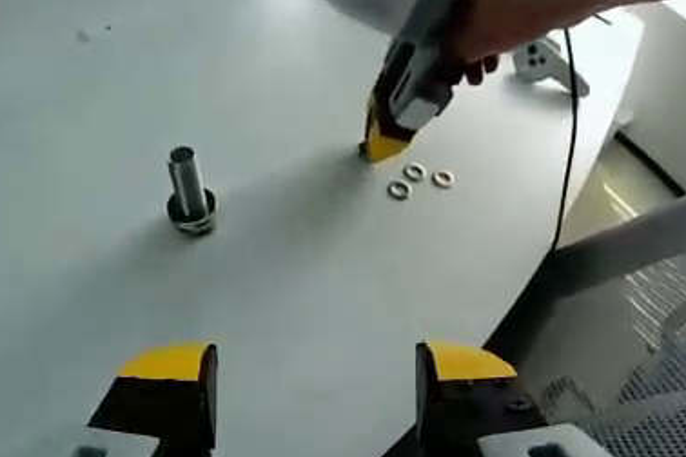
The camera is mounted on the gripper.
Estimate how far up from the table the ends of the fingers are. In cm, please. I'd estimate 11.1 cm.
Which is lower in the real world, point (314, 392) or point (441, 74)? It's point (314, 392).
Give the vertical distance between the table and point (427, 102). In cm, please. Its height is 9.7 cm.
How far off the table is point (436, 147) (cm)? Its height is 0.0 cm.
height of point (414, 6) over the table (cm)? Its height is 16.1 cm.
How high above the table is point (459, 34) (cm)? It's 14.8 cm up.
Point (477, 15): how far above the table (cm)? Its height is 16.3 cm.
